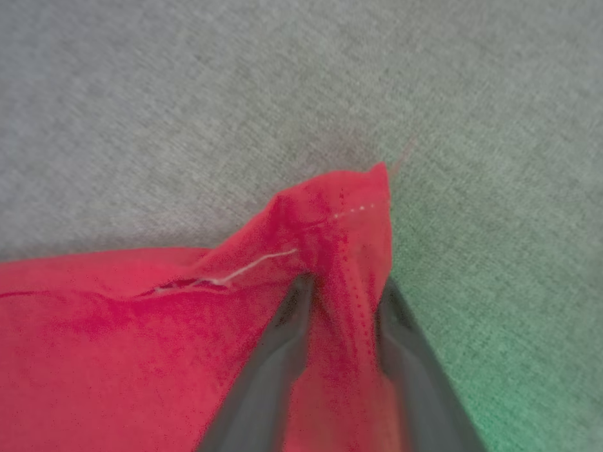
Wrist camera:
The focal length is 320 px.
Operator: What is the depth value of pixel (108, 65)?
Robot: 0.105 m
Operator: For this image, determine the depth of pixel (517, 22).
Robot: 0.090 m
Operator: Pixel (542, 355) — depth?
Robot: 0.089 m
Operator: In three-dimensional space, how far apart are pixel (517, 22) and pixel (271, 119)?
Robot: 0.082 m
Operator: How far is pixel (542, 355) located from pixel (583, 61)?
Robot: 0.092 m
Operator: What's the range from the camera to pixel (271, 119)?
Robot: 0.099 m
